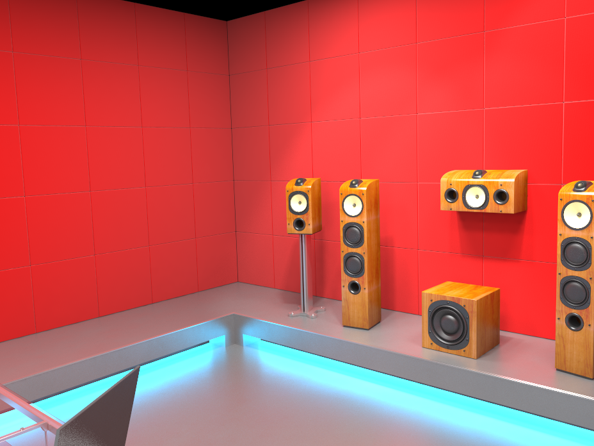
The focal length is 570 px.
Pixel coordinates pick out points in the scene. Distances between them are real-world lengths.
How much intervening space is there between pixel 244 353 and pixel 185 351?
475 millimetres

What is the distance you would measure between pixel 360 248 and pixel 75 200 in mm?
2184

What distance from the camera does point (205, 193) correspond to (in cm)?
524

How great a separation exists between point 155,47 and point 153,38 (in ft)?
0.24

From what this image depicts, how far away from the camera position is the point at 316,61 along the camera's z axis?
4673 mm

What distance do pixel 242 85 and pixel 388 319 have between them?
2.54m

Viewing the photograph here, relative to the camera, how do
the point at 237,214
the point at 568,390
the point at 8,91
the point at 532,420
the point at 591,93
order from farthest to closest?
the point at 237,214
the point at 8,91
the point at 591,93
the point at 532,420
the point at 568,390

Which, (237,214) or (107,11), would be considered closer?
(107,11)

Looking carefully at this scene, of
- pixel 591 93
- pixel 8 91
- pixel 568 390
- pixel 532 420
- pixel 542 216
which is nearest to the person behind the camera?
pixel 568 390

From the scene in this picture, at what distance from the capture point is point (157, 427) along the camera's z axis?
3.18 meters

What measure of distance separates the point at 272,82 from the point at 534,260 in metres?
2.65

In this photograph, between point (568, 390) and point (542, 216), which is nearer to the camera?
point (568, 390)

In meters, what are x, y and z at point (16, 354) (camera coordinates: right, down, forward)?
(-1.83, 0.86, 3.69)

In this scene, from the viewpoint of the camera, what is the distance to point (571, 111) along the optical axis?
3.44 meters

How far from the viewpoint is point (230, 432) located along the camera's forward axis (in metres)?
3.09

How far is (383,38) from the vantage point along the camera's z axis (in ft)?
13.9

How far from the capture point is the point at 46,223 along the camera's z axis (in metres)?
4.14

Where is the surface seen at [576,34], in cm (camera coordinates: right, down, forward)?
(166, -112, 337)

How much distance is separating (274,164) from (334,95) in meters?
0.89

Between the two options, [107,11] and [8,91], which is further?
[107,11]

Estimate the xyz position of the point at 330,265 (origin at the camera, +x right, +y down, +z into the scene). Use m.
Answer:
(0.28, 0.36, 4.82)

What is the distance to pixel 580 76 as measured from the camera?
3385mm

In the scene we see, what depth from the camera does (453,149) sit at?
397 centimetres
